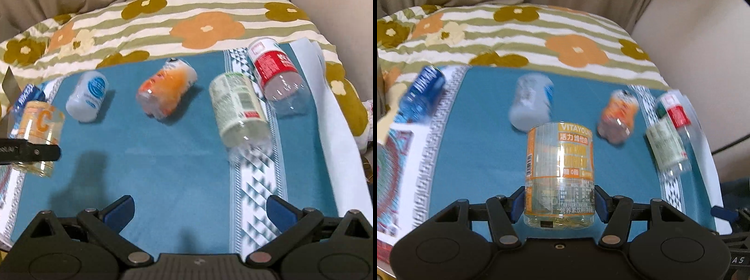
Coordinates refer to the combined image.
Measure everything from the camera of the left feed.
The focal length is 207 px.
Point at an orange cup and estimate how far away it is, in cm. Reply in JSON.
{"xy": [167, 89], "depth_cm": 27.0}
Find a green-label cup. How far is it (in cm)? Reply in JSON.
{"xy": [237, 111], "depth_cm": 22.5}
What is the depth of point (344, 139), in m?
0.20
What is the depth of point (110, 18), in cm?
87.8
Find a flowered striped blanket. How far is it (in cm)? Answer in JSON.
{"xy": [168, 25], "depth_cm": 75.1}
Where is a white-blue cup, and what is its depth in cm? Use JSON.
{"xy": [89, 99], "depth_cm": 29.1}
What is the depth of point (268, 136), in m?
0.22
